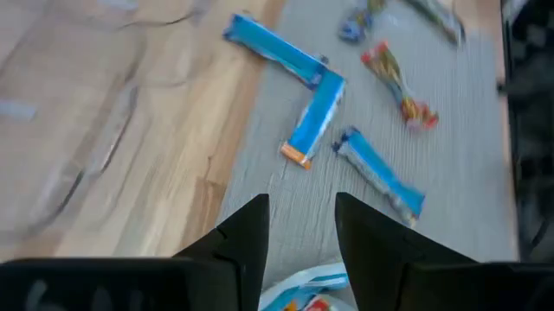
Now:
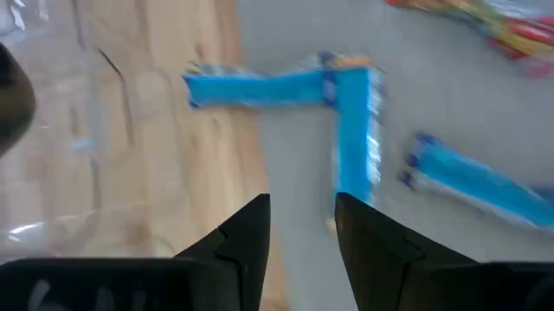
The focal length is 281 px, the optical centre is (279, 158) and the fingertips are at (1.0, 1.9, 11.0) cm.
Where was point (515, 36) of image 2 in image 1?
[410, 105]
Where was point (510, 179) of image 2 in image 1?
[388, 166]
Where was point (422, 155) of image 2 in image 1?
[352, 134]
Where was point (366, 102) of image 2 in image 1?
[336, 92]
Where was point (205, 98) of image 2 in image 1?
[240, 35]
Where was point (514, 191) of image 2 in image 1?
[388, 171]
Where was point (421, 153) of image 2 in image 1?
[351, 134]
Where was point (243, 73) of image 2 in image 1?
[276, 36]
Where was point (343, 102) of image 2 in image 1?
[321, 87]
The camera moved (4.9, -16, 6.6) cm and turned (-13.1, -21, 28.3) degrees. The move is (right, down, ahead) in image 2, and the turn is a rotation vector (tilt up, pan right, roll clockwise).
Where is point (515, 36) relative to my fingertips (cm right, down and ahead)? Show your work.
Match in image 1: (410, 105)
Lens distortion: small
With the camera's turn undone = (410, 105) rotated by (13.1, 21, -28.3) degrees = (508, -105)
Disparity in y = -105 - 36 = -141 px
Pixels from centre = -105 - 158 = -263 px
Depth = (focal length * move down - pixels from centre * move ahead) / disparity = (281 * (-16) - (-263) * 6.6) / (-141) = (-4496 - (-1735.8)) / (-141) = -2760.2 / (-141) = 19.6 cm
Right of the camera ≈ 16.7 cm
Down from the camera ≈ -8.6 cm
Offset = (right, down, depth) - fingertips = (16.7, -8.6, 19.6) - (1.0, 1.9, 11.0) = (15.7, -10.5, 8.6) cm
Between the fingers? no
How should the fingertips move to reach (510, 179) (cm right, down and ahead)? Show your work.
Match in image 1: (388, 166)
Lens distortion: small
With the camera's turn undone = (388, 166) rotated by (13.1, 21, -28.3) degrees = (507, -4)
Disparity in y = -4 - 179 = -183 px
Pixels from centre = -4 - 158 = -162 px
Depth = (focal length * move down - pixels from centre * move ahead) / disparity = (281 * (-16) - (-162) * 6.6) / (-183) = (-4496 - (-1069.2)) / (-183) = -3426.8 / (-183) = 18.7 cm
Right of the camera ≈ 15.6 cm
Down from the camera ≈ 1.4 cm
Offset = (right, down, depth) - fingertips = (15.6, 1.4, 18.7) - (1.0, 1.9, 11.0) = (14.6, -0.5, 7.7) cm
Between the fingers? no
